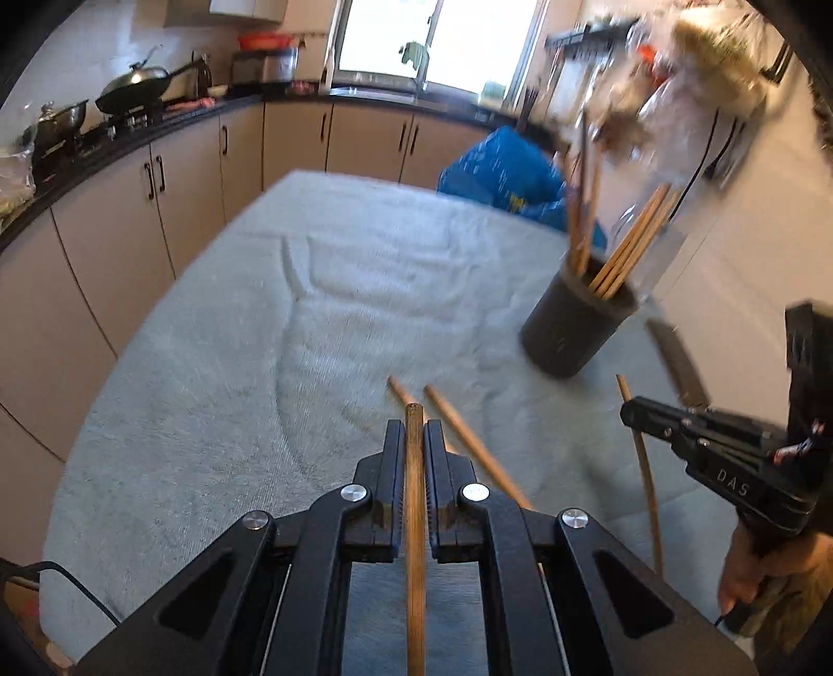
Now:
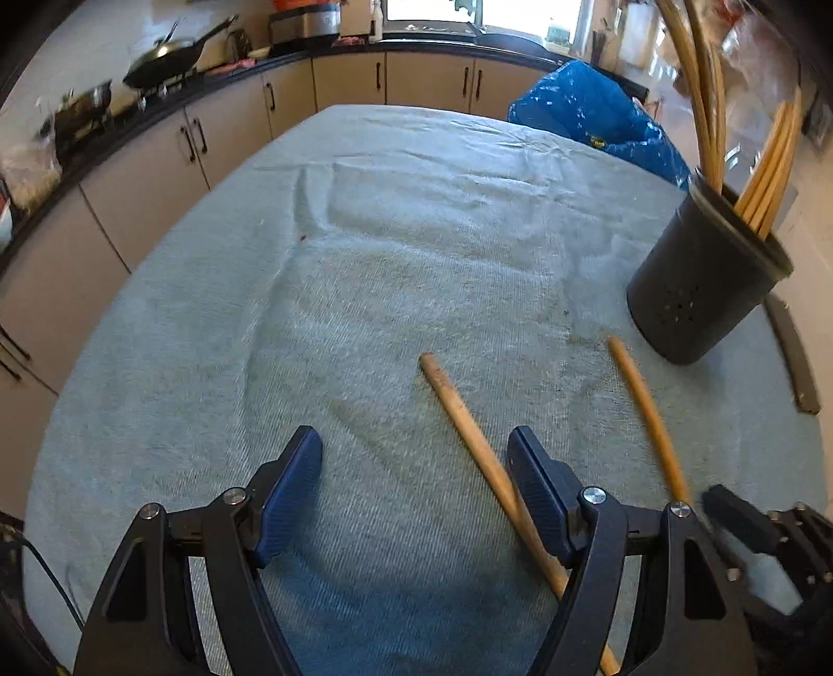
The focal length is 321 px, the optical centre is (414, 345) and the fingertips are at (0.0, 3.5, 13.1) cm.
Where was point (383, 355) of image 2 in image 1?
[365, 378]
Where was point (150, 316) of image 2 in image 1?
[179, 349]
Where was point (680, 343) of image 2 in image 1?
[559, 365]
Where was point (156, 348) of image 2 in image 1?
[192, 374]
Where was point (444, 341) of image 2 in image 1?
[400, 370]
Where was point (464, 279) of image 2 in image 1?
[409, 331]
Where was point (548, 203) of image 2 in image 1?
[467, 271]
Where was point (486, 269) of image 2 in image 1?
[423, 323]
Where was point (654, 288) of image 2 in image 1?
[536, 331]
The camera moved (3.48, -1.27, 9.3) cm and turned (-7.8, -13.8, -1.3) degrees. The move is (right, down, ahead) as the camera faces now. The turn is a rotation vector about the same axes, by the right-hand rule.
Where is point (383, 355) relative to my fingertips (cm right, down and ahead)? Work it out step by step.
Same point in image 1: (365, 378)
Lens distortion: small
With the camera's turn undone = (365, 378) rotated by (7.8, 13.8, 1.3) degrees = (443, 334)
Shift in x = 443 - 383 = 60 px
Pixels from centre = 443 - 414 = 29 px
Depth = (focal length * move right - pixels from centre * move ahead) / shift = (321 * 3.48 - 29 * 9.3) / 60 = (1117.08 - 269.7) / 60 = 847.38 / 60 = 14.1 cm
Right of the camera = (x - centre x) * depth / focal length = (383 - 414) * 14.1 / 321 = -1.4 cm
Down from the camera = (y - centre y) * depth / focal length = (355 - 345) * 14.1 / 321 = 0.4 cm
Offset = (right, down, depth) - fingertips = (-1.4, 0.4, 14.1) - (0.0, 3.5, 13.1) = (-1.4, -3.1, 1.0) cm
Would closing now pinch that exact spot? no
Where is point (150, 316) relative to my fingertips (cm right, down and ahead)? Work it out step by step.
Same point in image 1: (179, 349)
Lens distortion: too large to triangulate
Depth by eye: about 15.2 cm
Right of the camera: about -16.9 cm
Down from the camera: about -1.9 cm
Offset = (right, down, depth) - fingertips = (-16.9, -1.9, 15.2) - (0.0, 3.5, 13.1) = (-16.9, -5.4, 2.1) cm
Would closing now pinch that exact spot? no
